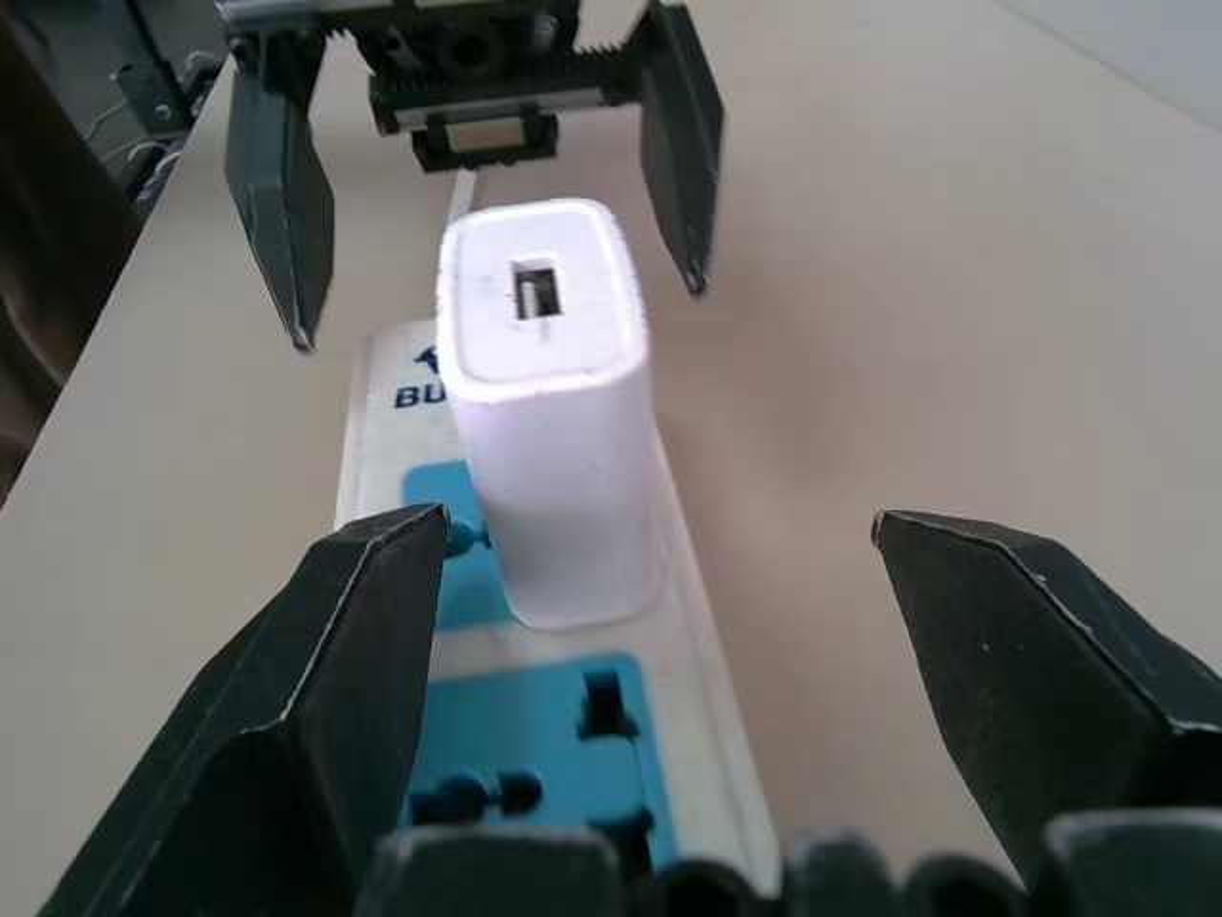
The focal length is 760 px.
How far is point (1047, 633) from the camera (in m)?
0.068
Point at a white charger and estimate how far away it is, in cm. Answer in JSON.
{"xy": [541, 310], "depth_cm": 9.7}
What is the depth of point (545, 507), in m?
0.095
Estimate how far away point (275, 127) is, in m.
0.146
